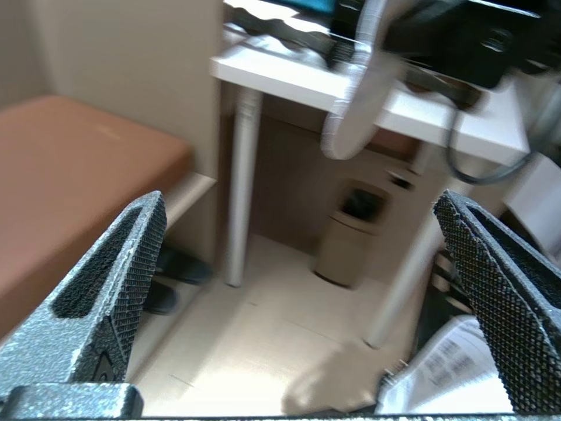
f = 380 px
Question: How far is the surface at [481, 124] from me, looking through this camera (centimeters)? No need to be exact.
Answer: 67

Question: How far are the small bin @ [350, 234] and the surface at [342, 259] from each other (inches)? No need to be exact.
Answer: 4

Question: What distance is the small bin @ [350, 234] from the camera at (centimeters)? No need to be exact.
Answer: 111

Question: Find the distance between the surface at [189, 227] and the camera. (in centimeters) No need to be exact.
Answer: 109

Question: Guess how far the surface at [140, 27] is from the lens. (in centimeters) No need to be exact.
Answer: 79

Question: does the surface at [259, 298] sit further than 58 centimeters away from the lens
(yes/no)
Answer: Yes.

